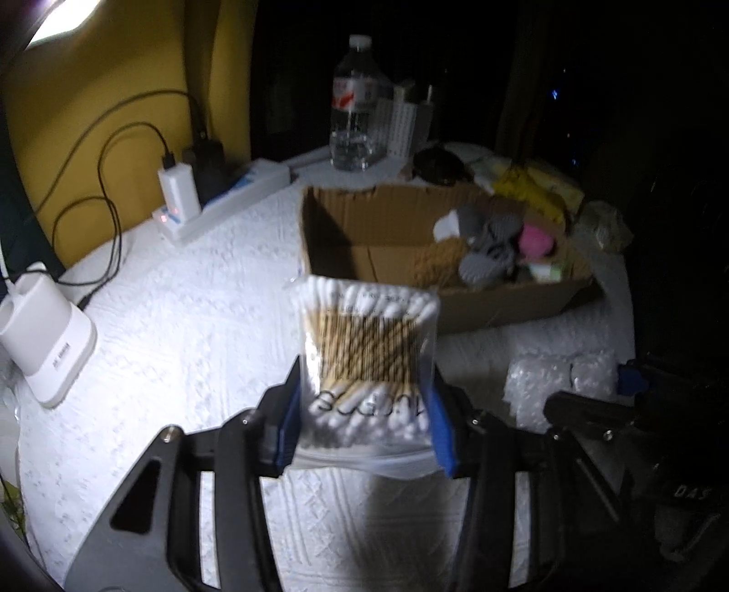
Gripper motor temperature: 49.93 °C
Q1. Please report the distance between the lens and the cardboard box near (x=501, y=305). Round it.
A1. About 8 inches.

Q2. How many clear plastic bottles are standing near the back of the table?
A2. One

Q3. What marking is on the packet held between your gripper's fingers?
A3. A black barcode

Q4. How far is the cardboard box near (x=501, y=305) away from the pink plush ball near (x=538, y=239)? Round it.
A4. About 4 inches.

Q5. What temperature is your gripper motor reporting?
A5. 49.93 °C

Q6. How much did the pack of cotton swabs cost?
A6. Can't tell from the photo

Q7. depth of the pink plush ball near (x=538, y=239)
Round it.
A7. About 10 inches.

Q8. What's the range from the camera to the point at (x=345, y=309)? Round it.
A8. About 4 inches.

